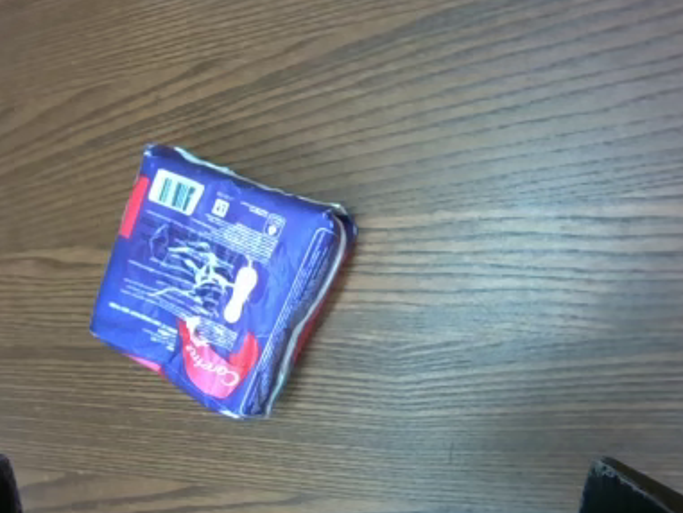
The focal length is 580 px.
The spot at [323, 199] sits 35.9 centimetres from the camera.
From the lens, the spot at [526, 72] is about 33.1 centimetres away.
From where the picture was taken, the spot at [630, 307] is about 30.3 centimetres away.
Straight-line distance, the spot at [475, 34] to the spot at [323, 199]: 12.8 centimetres.
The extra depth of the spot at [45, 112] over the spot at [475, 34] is 9.5 centimetres.
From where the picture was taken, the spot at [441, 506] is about 31.9 centimetres away.
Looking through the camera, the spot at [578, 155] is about 31.8 centimetres away.
